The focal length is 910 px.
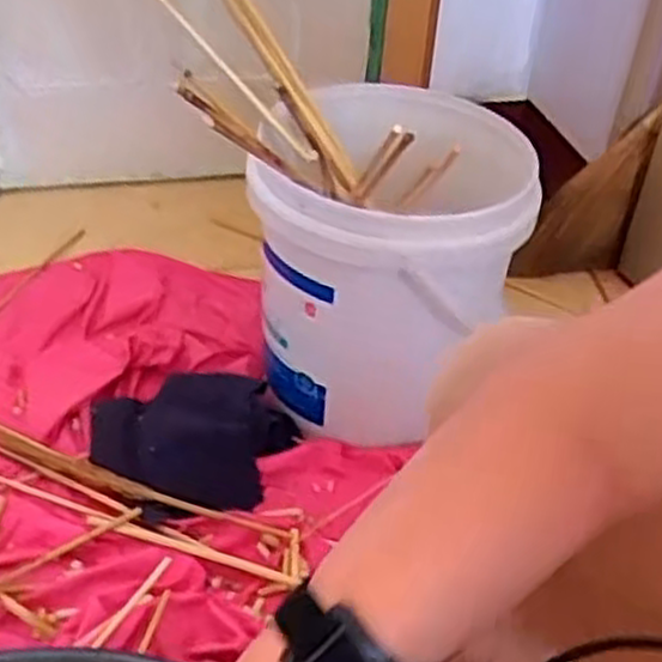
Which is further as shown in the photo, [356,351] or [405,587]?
[356,351]

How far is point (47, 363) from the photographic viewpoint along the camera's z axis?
1039 mm

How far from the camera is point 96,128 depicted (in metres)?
1.300

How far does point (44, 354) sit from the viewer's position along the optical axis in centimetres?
104.9

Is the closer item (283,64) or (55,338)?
(283,64)

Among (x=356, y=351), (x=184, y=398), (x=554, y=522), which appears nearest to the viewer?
(x=554, y=522)

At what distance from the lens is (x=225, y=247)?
1.316 meters

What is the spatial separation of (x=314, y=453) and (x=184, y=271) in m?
0.322

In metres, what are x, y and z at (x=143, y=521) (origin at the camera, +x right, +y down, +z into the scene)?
(-0.183, 0.186, 0.889)

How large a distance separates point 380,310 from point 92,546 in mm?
351

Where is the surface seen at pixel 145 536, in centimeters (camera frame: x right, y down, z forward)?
(-17.6, 19.7, 86.8)

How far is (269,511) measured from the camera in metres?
0.917

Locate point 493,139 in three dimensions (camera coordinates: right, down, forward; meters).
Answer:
(0.167, -0.196, 0.926)

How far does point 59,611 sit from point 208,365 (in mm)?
343

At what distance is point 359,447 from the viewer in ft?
3.162

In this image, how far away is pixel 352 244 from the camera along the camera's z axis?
2.623ft

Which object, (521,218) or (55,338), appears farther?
(55,338)

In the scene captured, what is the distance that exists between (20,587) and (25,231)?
60.1cm

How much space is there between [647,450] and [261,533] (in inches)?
24.06

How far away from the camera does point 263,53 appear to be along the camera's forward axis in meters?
0.973

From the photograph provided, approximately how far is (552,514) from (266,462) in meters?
0.634

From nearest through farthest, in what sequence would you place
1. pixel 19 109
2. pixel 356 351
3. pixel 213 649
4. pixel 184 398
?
pixel 213 649 → pixel 356 351 → pixel 184 398 → pixel 19 109

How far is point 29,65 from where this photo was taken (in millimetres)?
1236
